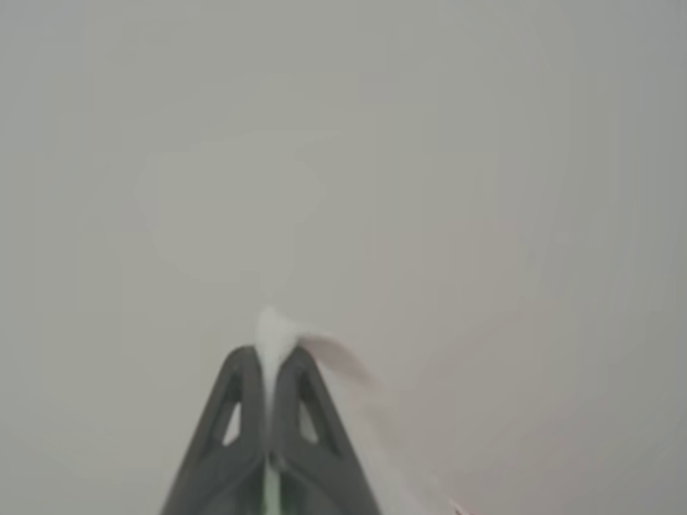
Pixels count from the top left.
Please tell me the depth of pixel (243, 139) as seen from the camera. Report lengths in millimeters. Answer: ~339 mm.
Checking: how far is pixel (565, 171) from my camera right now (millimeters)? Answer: ~385 mm.
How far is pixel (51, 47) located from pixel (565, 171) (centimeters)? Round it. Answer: ~30 cm.
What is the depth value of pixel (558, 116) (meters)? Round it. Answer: ~0.38 m.
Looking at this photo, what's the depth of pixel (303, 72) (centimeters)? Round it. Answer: ~34 cm.
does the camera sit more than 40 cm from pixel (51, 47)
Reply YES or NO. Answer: NO.
